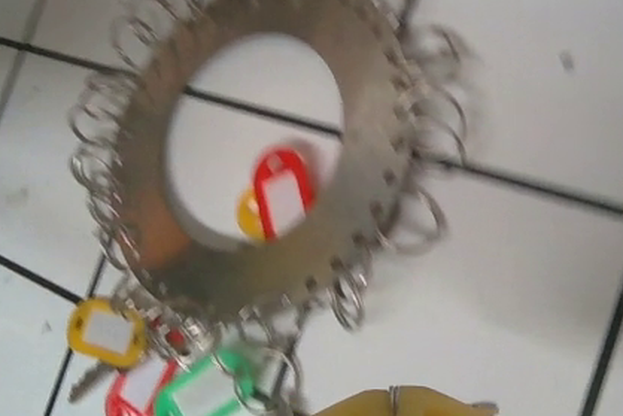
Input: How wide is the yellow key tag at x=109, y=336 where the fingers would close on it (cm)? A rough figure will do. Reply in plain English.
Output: Measured across, the yellow key tag at x=109, y=336 comes to 2 cm.
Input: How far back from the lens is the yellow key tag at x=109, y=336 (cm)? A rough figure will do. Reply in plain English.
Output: Looking through the camera, the yellow key tag at x=109, y=336 is about 24 cm away.
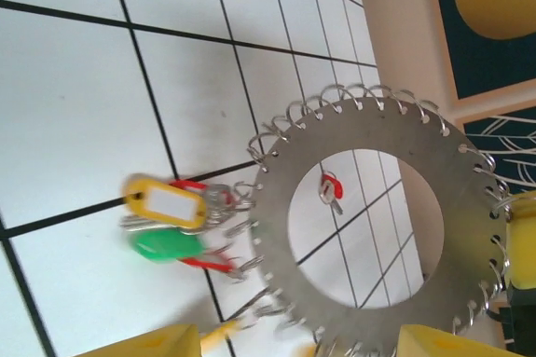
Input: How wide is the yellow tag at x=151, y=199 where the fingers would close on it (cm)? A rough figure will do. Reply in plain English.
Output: Measured across, the yellow tag at x=151, y=199 comes to 2 cm.
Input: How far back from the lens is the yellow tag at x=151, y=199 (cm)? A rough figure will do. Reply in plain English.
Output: Looking through the camera, the yellow tag at x=151, y=199 is about 22 cm away.
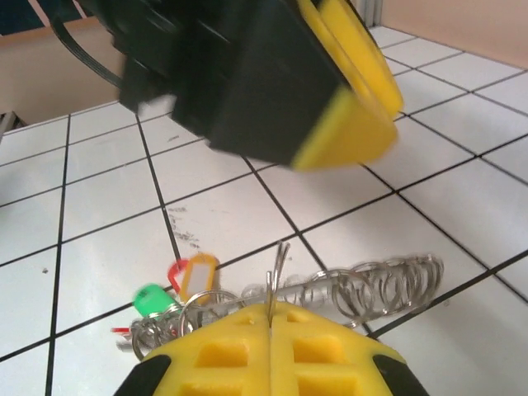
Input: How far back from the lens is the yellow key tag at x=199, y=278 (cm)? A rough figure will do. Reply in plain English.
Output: Looking through the camera, the yellow key tag at x=199, y=278 is about 25 cm away.
